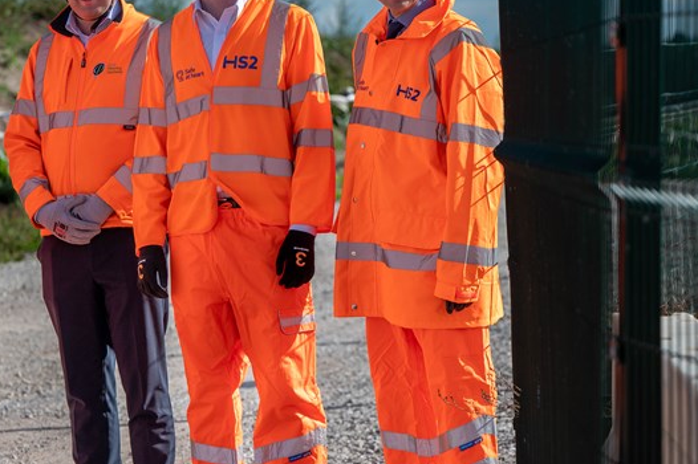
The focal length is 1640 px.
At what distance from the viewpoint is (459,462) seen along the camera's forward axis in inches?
238

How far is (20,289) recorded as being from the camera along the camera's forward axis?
15.5 meters

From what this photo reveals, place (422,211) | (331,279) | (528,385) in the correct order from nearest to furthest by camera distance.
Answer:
(528,385), (422,211), (331,279)

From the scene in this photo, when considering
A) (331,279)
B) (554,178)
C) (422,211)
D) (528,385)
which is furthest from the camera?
(331,279)

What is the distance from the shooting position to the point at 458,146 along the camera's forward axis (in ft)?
19.6

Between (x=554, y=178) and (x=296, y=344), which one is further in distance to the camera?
(x=296, y=344)

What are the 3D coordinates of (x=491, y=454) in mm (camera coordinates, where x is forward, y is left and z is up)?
(6047, -523, -816)

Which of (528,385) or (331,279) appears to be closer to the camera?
(528,385)

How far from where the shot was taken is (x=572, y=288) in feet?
14.0

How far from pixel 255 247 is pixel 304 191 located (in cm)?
29

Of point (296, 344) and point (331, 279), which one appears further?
point (331, 279)

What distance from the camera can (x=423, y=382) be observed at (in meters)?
6.18

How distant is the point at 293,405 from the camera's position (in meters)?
6.31

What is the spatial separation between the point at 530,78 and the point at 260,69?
1834 mm

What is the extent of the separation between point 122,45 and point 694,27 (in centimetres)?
388

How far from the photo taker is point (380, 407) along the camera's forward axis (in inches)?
247

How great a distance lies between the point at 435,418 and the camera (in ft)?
19.9

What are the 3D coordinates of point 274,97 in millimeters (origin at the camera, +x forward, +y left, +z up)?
(6453, 295, 530)

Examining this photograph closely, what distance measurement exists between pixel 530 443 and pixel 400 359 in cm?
108

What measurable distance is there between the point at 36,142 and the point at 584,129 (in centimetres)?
371

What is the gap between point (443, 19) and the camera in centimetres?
618

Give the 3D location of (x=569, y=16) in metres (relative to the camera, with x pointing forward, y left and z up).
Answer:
(4.27, -0.57, 0.56)

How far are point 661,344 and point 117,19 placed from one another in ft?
13.0
